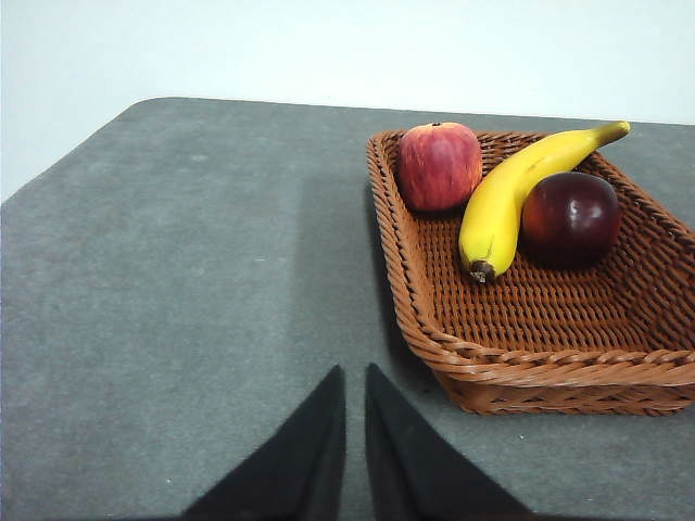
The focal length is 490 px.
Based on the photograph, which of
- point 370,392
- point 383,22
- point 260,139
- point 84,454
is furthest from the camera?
point 383,22

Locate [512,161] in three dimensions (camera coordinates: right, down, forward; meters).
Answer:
(0.121, -0.078, 0.384)

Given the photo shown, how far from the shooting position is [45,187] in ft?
1.452

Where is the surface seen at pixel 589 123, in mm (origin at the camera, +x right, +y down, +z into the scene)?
(321, -190, 683)

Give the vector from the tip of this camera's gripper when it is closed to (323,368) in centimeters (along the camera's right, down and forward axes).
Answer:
(-1.9, 3.1, 15.4)

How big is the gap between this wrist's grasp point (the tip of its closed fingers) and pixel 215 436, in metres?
0.144

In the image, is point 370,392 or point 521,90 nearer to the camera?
point 370,392

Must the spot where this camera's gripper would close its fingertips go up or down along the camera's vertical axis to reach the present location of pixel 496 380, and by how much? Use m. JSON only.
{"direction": "down", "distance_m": 0.020}

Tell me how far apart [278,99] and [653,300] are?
0.536 metres

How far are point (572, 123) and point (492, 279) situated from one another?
0.475 m

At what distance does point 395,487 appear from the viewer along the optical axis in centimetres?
7.9

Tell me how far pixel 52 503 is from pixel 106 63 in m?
0.606

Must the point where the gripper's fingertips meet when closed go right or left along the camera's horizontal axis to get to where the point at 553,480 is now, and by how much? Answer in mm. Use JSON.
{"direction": "right", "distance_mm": 90}

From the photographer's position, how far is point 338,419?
3.92 inches

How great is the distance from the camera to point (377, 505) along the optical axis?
4.00 inches

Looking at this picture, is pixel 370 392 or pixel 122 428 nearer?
pixel 370 392

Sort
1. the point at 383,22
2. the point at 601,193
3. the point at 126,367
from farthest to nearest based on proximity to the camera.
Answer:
1. the point at 383,22
2. the point at 601,193
3. the point at 126,367

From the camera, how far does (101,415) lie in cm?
24.4

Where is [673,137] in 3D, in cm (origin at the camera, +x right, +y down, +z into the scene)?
(41.8, -16.3, 65.0)

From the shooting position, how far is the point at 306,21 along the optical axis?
0.630 meters

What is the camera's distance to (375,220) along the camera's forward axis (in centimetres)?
41.9

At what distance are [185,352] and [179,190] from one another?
8.43 inches

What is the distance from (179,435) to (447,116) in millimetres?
571

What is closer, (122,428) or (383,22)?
(122,428)

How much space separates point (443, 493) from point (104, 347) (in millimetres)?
263

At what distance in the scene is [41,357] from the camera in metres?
0.273

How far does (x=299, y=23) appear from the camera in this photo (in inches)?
24.86
